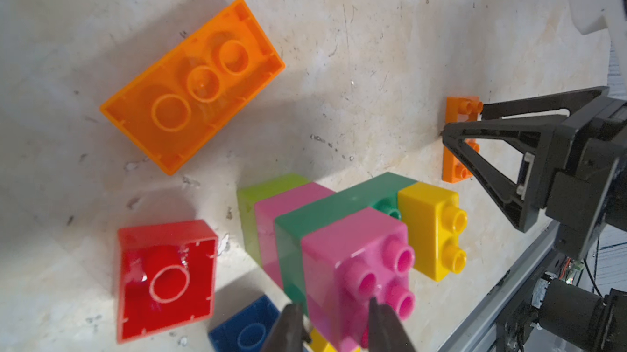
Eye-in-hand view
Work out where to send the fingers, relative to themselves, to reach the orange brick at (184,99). left 5.3 centimetres, up 4.7 centimetres, forward 4.6 centimetres
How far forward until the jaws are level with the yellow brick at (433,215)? roughly 2.9 centimetres
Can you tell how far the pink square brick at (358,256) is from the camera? roughly 9.1 centimetres
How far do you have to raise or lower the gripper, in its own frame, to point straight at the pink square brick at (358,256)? up 1.8 centimetres
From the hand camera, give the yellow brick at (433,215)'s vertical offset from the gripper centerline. up 1.1 centimetres
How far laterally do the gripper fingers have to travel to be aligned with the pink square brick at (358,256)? right 0.9 centimetres
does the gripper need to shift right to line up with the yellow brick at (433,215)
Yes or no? yes
